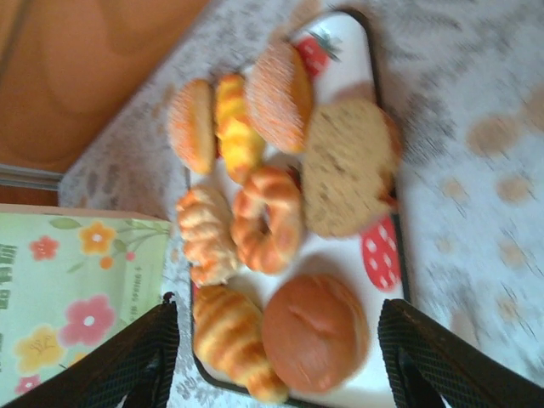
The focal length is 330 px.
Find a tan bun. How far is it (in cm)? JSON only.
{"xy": [316, 333], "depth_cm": 24.6}
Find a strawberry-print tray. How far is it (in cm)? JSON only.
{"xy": [333, 44], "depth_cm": 31.7}
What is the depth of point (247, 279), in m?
0.358
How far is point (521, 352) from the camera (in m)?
0.204
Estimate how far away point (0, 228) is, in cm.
33.6
